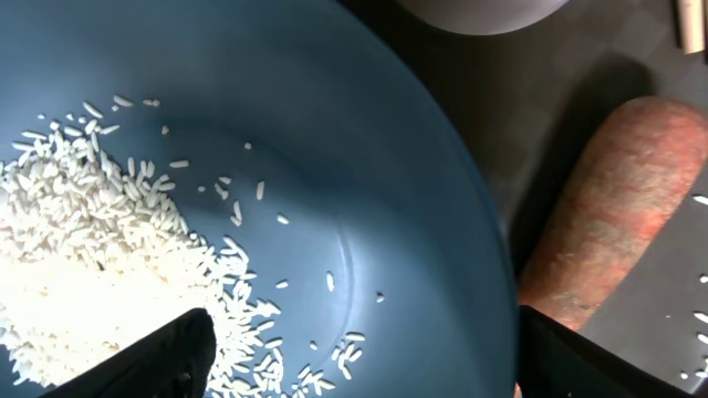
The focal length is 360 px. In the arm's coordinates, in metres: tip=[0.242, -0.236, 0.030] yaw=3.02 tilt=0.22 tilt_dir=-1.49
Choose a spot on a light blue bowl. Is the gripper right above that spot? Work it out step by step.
Light blue bowl: pixel (269, 73)
Where the gripper would land: (357, 274)
Gap right in the picture ≈ -0.026 m
Gap up in the picture ≈ 0.066 m
Picture right, in the arm's axes = (cos(yaw), sin(yaw)) = (cos(3.02), sin(3.02)) = (-0.993, 0.121)
Picture up, in the arm's axes = (-sin(yaw), cos(yaw)) = (-0.121, -0.993)
Move = gap right × picture right + gap up × picture up = -0.026 × (-0.993, 0.121) + 0.066 × (-0.121, -0.993) = (0.018, -0.069) m
Target = tip + move = (0.242, -0.236) + (0.018, -0.069) = (0.260, -0.305) m
Length of the move = √(0.018² + (-0.069)²) = 0.071 m
Lined up (within 0.02 m)? 0.071 ≥ 0.02, so no
